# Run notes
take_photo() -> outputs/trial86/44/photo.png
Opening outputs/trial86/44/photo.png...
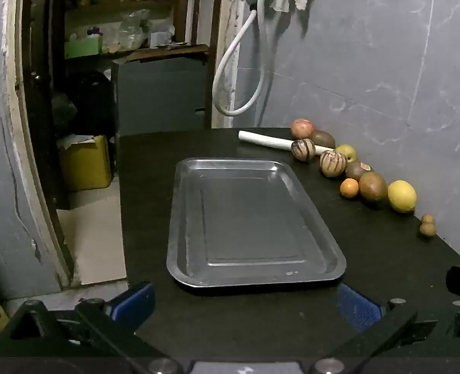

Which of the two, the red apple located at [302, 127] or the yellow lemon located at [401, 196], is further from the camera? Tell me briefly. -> That's the red apple.
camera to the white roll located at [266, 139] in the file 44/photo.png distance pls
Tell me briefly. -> I'd estimate 63.7cm.
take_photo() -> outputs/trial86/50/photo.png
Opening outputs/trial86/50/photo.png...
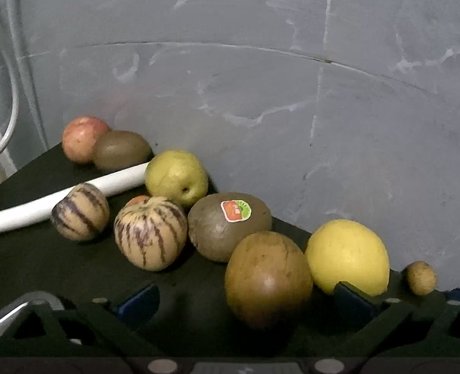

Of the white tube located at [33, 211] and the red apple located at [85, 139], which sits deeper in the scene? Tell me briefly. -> Farther: the red apple
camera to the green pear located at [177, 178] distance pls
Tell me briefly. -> Looks like 22.6cm.
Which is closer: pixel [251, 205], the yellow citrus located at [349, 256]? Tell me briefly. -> Looks like the yellow citrus located at [349, 256].
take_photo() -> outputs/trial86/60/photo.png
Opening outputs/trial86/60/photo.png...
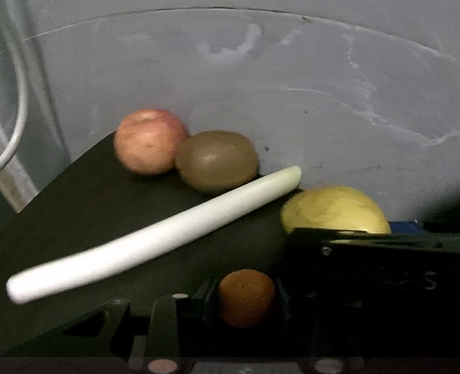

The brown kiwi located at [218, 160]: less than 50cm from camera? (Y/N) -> Y
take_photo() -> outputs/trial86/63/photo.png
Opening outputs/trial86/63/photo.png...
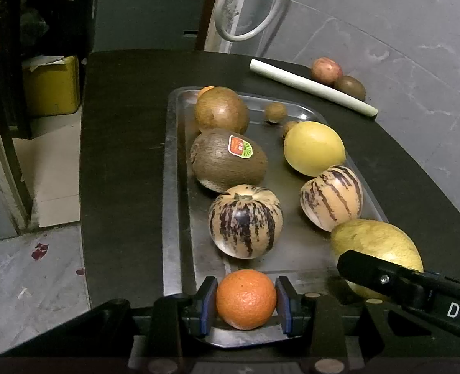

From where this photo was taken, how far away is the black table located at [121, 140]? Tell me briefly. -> The black table located at [121, 140] sits about 27.0cm away.
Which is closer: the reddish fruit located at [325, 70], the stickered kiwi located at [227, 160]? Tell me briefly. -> It's the stickered kiwi.
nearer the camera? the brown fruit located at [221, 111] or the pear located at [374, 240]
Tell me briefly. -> The pear.
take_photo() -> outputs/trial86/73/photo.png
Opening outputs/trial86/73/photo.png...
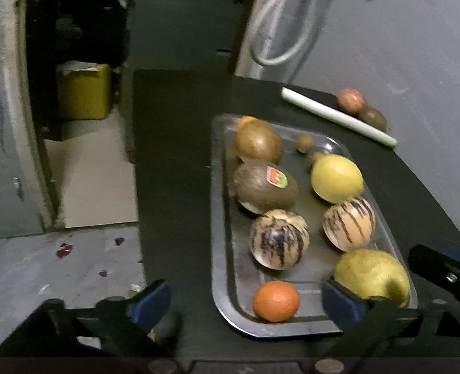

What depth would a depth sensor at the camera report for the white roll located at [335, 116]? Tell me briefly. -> I'd say 50.0cm.
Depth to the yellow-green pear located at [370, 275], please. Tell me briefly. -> 19.7cm or so.
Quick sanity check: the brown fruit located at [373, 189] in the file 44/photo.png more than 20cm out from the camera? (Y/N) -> Y
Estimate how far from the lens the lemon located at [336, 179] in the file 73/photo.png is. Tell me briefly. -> 29.4cm from the camera.
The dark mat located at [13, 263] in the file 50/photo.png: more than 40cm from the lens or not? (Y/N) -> N
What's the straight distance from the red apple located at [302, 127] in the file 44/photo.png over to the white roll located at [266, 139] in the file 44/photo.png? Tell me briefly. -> Straight line: 11.4cm.
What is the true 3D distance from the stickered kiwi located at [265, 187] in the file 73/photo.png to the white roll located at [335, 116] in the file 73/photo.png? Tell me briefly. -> Around 32.6cm.
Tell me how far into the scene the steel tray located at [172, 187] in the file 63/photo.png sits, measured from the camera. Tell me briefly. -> Approximately 21.4cm.
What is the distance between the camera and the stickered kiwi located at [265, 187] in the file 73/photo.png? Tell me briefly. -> Roughly 25.5cm from the viewpoint.
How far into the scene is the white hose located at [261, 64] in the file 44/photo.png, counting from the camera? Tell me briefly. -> Roughly 87.3cm from the viewpoint.
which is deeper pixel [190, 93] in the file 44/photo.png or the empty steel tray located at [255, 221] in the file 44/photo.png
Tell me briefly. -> I'd go with pixel [190, 93] in the file 44/photo.png.
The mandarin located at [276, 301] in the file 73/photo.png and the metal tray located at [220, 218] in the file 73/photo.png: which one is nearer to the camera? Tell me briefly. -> Closer: the mandarin
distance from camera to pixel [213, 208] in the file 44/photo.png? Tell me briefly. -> It's about 41.8cm away.
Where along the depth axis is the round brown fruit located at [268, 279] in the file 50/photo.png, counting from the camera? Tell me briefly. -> The depth is 15.3cm.
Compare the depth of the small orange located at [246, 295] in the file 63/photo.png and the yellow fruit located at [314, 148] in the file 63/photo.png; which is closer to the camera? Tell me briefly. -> Closer: the small orange
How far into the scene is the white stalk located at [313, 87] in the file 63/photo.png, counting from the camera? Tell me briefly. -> Estimated at 46.2cm.
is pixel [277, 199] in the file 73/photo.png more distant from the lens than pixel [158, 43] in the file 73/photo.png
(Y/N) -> N
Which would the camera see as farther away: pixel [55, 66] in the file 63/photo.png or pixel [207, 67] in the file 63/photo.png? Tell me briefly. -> It would be pixel [55, 66] in the file 63/photo.png.
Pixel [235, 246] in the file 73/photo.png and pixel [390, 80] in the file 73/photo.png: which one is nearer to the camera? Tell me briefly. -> Pixel [235, 246] in the file 73/photo.png, it seems.
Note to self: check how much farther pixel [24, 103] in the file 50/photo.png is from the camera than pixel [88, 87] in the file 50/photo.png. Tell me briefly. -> Roughly 16.4cm farther from the camera.
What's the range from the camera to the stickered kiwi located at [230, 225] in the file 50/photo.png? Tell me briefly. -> It's roughly 19.2cm from the lens.
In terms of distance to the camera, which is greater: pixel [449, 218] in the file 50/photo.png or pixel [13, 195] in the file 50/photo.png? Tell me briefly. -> It's pixel [13, 195] in the file 50/photo.png.
